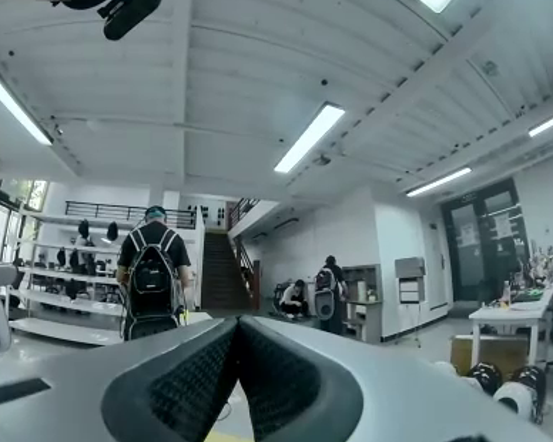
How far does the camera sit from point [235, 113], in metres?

2.1

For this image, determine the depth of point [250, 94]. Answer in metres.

1.9

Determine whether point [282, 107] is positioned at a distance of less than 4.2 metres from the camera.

yep

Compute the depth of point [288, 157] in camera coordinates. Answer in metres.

2.4

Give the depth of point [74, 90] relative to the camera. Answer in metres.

1.4

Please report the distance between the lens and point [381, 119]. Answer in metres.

2.1

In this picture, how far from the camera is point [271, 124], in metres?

2.4

